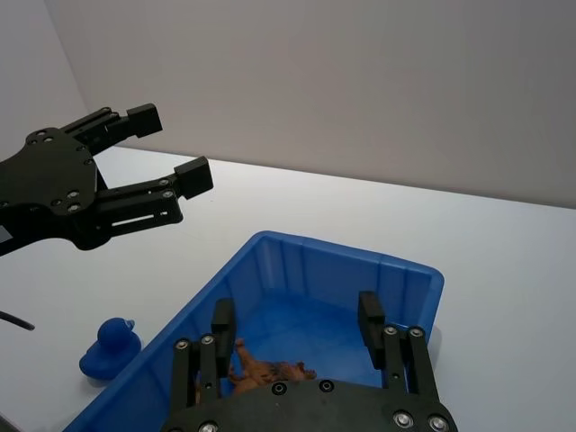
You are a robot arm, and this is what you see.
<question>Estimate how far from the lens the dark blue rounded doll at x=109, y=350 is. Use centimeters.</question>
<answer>31 cm</answer>
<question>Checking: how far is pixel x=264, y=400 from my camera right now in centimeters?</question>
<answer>10 cm</answer>
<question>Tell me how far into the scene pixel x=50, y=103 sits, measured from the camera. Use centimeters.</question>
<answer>75 cm</answer>
